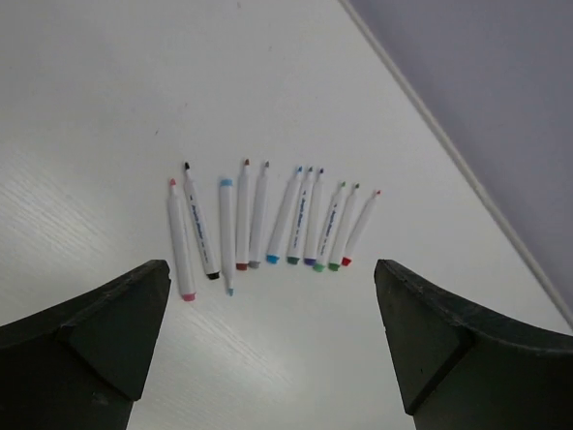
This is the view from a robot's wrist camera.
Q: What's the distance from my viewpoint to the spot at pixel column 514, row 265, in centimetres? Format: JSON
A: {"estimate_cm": 65.1}
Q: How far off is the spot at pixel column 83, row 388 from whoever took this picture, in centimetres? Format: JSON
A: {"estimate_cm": 8.8}
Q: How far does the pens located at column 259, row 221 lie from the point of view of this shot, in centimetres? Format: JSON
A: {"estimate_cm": 38.4}
